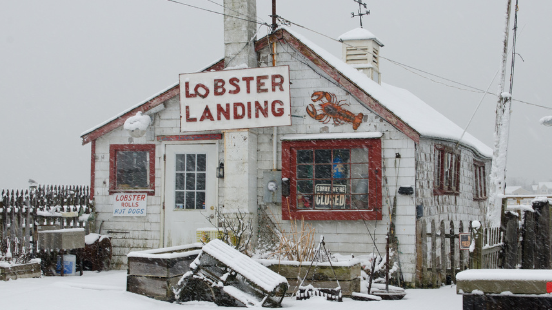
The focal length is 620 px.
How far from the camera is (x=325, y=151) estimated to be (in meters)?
12.7

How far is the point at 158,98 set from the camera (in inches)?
544

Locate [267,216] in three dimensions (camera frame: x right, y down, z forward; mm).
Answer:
(-181, 1295, 13002)

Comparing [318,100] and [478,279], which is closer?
[478,279]

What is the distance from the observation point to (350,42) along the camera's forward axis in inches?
717

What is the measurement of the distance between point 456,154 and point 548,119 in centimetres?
910

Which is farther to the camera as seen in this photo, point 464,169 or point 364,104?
point 464,169

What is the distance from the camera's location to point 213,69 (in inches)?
538

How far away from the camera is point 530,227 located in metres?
11.1

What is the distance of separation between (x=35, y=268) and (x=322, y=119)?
622 centimetres

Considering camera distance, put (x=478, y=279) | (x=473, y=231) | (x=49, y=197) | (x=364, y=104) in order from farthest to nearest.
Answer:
(x=49, y=197) > (x=364, y=104) > (x=473, y=231) > (x=478, y=279)

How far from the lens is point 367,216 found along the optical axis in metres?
12.0

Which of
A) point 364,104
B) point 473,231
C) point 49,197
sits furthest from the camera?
point 49,197

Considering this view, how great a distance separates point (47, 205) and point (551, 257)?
10.9 metres

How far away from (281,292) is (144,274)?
229cm

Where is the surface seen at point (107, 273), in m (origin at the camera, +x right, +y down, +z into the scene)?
(-3.52, 2.48, 13.12)

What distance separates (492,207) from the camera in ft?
38.6

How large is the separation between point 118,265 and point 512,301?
32.2 ft

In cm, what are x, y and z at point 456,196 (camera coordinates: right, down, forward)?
(461, 106, 1572)

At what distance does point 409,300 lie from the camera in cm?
964

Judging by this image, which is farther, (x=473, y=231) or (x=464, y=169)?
(x=464, y=169)

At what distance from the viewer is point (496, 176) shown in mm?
12034

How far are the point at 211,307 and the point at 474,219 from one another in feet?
37.4
